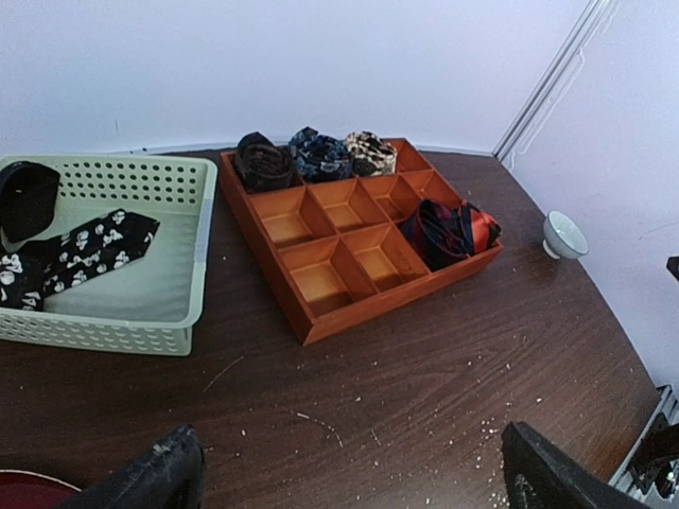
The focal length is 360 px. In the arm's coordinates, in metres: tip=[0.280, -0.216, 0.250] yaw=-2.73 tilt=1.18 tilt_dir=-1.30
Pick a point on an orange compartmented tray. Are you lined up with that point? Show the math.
Orange compartmented tray: at (337, 262)
Going straight down, the gripper lands at: (266, 492)
Error right in the image ~ 0.050 m
Error up in the image ~ 0.261 m
Image right, in the arm's axes = (cos(yaw), sin(yaw)) = (cos(-2.73), sin(-2.73)) = (-0.916, -0.400)
Image up, in the arm's axes = (-sin(yaw), cos(yaw)) = (0.400, -0.916)
Move = error right * image right + error up * image up = 0.050 * (-0.916, -0.400) + 0.261 * (0.400, -0.916) = (0.059, -0.259) m
Goal = tip + move = (0.280, -0.216) + (0.059, -0.259) = (0.339, -0.475) m
Length of the move = sqrt(0.059**2 + (-0.259)**2) = 0.266 m
Lined up (within 0.02 m)? 0.266 >= 0.02, so no
